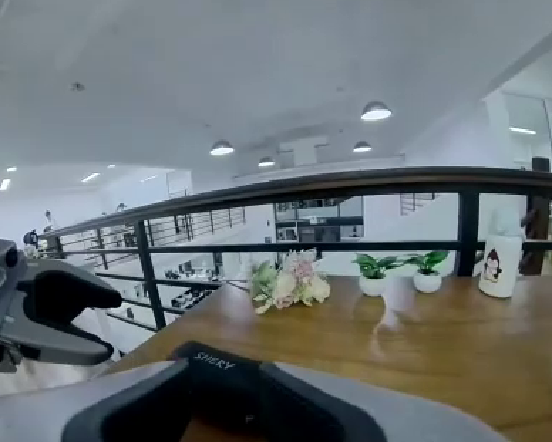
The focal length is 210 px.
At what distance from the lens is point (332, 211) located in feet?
20.17

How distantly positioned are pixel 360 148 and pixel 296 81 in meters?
2.25

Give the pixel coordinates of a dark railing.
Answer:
(453, 188)

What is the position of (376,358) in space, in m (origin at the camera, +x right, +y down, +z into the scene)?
(0.146, 0.180, 0.255)

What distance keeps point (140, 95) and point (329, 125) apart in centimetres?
372.0

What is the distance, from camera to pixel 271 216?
617.5 cm

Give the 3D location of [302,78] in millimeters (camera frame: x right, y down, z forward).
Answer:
(519, -2364, 3407)

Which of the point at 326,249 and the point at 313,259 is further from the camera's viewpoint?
the point at 326,249

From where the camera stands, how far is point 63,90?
176.5 cm

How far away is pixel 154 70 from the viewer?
2.45 m

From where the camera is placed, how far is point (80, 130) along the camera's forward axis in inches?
91.43

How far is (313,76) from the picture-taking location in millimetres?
3342

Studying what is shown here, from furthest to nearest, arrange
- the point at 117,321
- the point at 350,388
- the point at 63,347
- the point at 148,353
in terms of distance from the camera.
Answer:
the point at 117,321, the point at 148,353, the point at 63,347, the point at 350,388

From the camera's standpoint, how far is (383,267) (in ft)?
1.39

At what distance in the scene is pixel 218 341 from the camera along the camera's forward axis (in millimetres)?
308

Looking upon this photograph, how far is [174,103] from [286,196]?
11.577 ft

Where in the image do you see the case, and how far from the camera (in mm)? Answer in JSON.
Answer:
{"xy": [215, 377], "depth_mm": 178}

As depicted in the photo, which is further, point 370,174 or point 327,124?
point 327,124

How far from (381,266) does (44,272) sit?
1.739 ft

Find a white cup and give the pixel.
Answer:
(501, 265)
